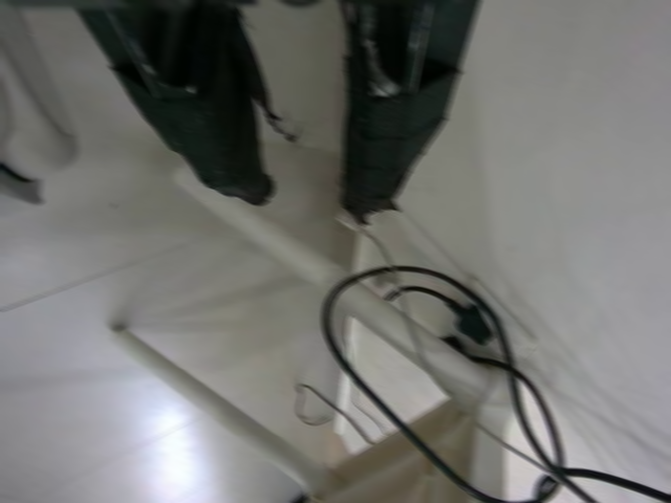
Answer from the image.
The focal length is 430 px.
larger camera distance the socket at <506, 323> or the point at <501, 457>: the socket at <506, 323>
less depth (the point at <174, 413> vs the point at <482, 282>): the point at <482, 282>
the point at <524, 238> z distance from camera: 37.3 centimetres
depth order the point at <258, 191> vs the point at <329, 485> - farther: the point at <329, 485>
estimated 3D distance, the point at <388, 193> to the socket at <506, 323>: 38.8 centimetres
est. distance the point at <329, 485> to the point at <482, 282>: 32.1 centimetres
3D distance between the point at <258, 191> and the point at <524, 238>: 33.0 centimetres
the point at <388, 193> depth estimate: 8.7 centimetres
